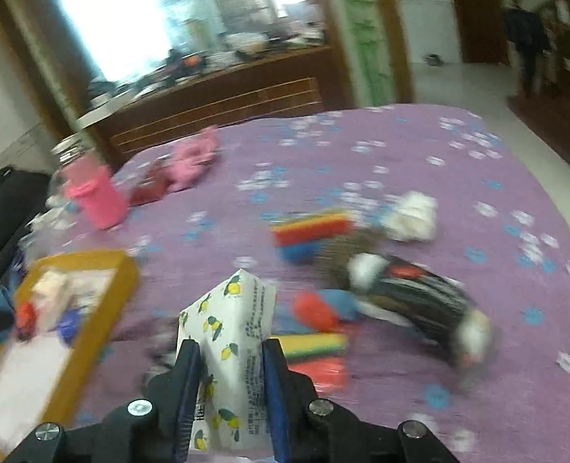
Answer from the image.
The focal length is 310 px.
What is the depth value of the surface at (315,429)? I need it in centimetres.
About 7 cm.
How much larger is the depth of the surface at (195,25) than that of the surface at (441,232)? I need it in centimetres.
The gap is 75 cm.
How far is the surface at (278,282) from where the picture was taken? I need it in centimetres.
Maybe 31 cm.
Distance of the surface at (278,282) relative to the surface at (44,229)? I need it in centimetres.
Best guess: 102 cm.
